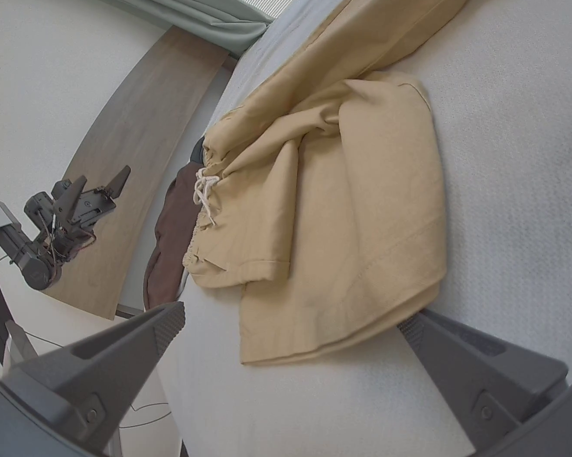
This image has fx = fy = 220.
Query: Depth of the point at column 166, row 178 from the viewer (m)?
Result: ~0.90 metres.
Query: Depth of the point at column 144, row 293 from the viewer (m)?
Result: ~0.51 metres.
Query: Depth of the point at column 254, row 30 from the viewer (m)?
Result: ~0.87 metres.
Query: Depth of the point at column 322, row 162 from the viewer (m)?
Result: ~0.17 metres.
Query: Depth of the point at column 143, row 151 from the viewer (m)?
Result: ~0.83 metres.
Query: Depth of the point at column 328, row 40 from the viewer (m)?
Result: ~0.13 metres.
